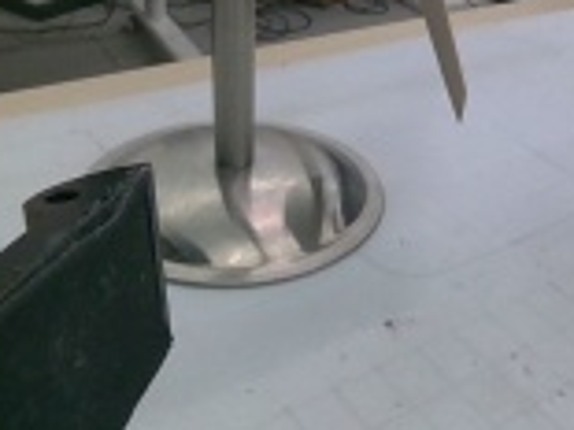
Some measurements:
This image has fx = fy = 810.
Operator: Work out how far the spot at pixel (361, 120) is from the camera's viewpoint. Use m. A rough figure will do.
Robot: 0.49 meters
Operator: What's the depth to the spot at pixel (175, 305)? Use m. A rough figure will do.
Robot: 0.35 meters
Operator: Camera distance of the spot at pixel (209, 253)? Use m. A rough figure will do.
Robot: 0.37 meters
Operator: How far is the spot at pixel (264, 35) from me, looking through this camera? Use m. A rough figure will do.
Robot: 2.23 meters
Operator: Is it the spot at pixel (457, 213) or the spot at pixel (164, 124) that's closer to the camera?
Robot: the spot at pixel (457, 213)
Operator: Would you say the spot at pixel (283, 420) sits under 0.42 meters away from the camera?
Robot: yes
